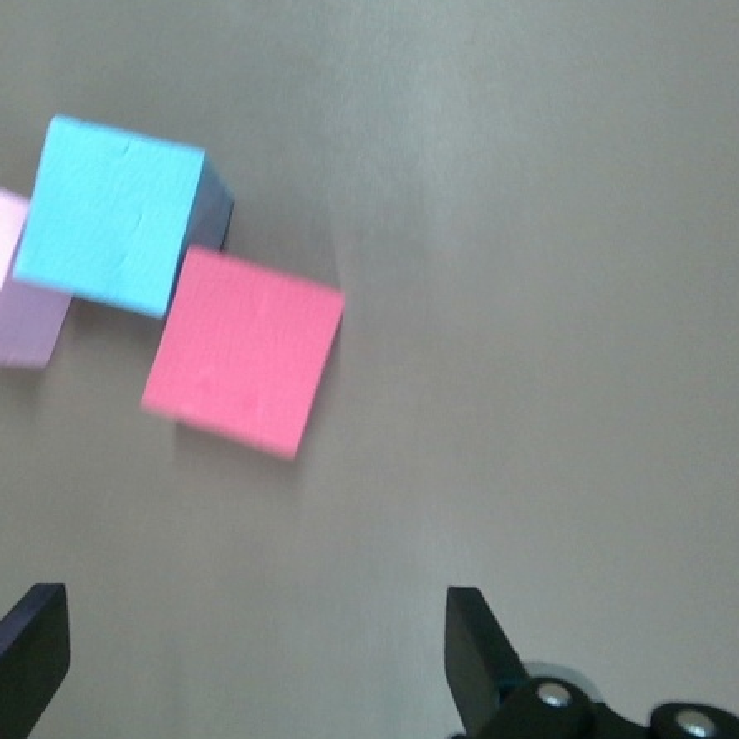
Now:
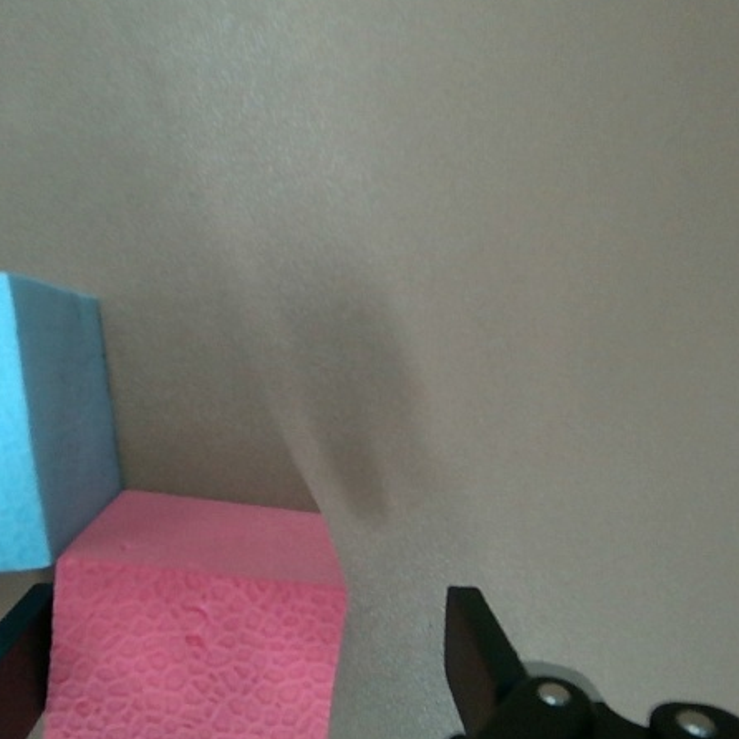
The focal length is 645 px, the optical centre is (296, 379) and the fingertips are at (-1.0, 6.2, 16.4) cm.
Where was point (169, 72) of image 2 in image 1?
[335, 8]
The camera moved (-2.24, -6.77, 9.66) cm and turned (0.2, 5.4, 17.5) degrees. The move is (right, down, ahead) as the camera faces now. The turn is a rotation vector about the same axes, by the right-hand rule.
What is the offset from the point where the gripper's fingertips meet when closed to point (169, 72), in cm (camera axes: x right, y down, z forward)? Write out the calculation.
In image 1: (335, 8)
Lens distortion: small
Corrected for the turn = (335, 8) rotated by (-0.2, -5.4, -17.5) degrees = (161, 23)
Shift in y = 23 - 72 = -49 px
Pixels from centre = 23 - 379 = -356 px
Depth = (focal length · move down - pixels from centre · move ahead) / shift = (645 · (-6.77) - (-356) · 9.66) / (-49) = (-4366.65 - (-3438.96)) / (-49) = -927.69 / (-49) = 18.9 cm
Right of the camera ≈ -3.8 cm
Down from the camera ≈ -9.2 cm
From the fingertips = (right, down, depth) - fingertips = (-3.8, -9.2, 18.9) - (-1.0, 6.2, 16.4) = (-2.8, -15.4, 2.5) cm
Would closing now pinch that exact spot? no
